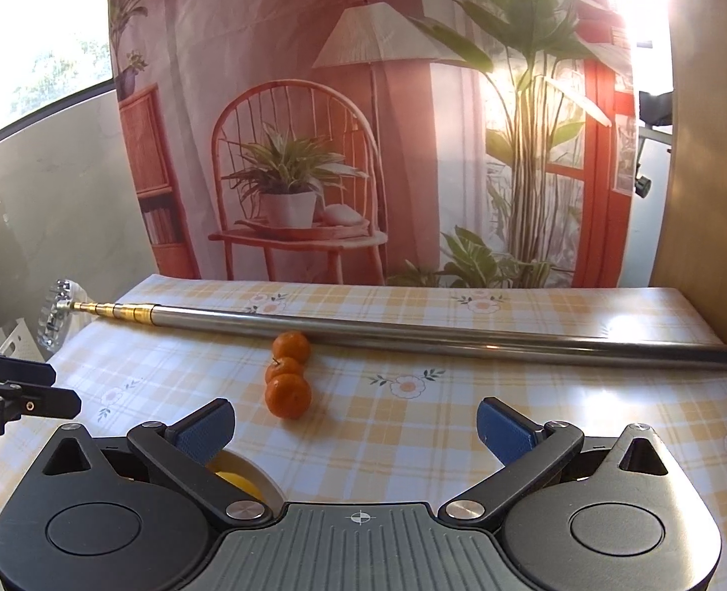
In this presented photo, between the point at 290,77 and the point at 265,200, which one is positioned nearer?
the point at 290,77

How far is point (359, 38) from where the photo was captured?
1.907ft

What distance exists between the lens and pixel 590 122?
0.527m

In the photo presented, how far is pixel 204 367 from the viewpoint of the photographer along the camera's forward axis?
379 millimetres

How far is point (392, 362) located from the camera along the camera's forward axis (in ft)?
1.189

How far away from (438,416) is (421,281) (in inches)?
21.06

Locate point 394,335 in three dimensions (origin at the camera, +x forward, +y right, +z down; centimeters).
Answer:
(36.3, 3.0, 3.9)

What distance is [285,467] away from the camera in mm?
263

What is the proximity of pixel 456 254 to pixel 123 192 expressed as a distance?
44.53 inches

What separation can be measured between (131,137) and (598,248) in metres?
1.183

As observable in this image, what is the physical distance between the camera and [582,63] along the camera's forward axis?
0.478 metres

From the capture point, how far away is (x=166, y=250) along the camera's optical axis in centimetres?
100.2

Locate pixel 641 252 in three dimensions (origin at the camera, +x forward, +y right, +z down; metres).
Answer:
(0.603, 0.559, -0.095)

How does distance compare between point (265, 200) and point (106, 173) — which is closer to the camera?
point (265, 200)

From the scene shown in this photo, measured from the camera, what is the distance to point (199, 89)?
725 mm

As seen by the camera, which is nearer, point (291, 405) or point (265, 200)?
point (291, 405)

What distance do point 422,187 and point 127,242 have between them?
107.6cm
